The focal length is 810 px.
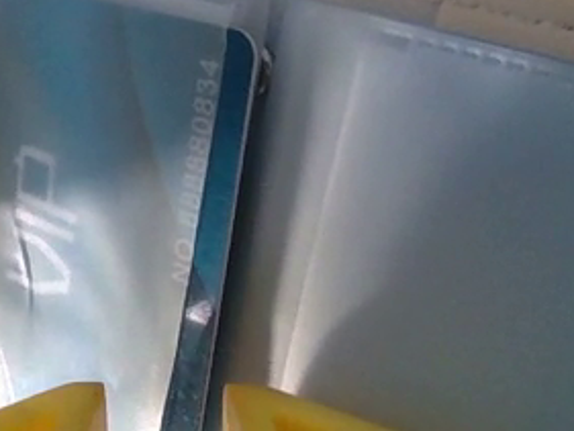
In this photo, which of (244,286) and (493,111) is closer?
(493,111)

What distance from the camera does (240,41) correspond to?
93mm

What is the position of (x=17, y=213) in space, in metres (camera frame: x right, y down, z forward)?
(-0.040, 0.000, 0.117)

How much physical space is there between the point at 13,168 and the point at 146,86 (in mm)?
29

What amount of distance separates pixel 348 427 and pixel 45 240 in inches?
2.16

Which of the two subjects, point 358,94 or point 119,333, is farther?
point 119,333

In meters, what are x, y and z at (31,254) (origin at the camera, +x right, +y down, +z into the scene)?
(-0.038, 0.006, 0.118)

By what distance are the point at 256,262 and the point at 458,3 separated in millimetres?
40

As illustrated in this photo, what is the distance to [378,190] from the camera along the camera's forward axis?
0.302 feet

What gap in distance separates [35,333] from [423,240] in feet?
0.21

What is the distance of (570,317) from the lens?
0.08m

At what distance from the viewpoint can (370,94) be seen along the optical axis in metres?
0.09

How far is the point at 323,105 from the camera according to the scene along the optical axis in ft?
0.30

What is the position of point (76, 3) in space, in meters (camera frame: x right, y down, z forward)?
(-0.028, -0.028, 0.102)

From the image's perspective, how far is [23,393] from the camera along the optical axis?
0.13 m

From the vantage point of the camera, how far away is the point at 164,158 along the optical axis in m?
0.10

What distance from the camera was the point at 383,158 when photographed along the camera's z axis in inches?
3.57

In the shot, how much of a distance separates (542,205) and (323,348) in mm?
32

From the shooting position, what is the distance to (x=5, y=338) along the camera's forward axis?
127 millimetres

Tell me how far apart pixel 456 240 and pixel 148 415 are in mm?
50

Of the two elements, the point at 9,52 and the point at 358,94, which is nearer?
the point at 358,94
